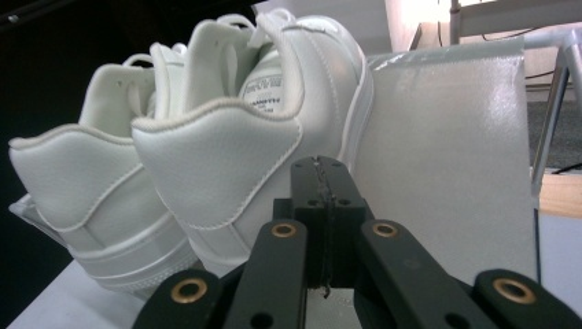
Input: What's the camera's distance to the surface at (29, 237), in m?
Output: 1.059m
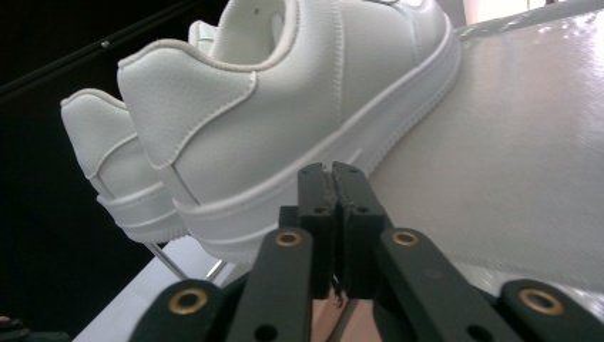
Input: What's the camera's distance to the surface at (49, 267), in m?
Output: 1.060m
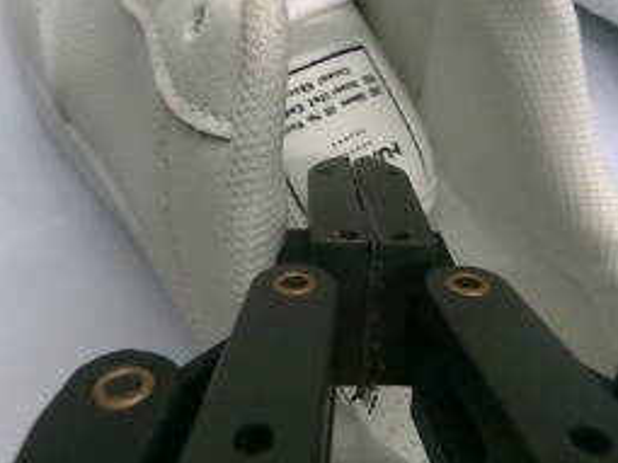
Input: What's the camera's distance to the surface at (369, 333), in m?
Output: 0.089m
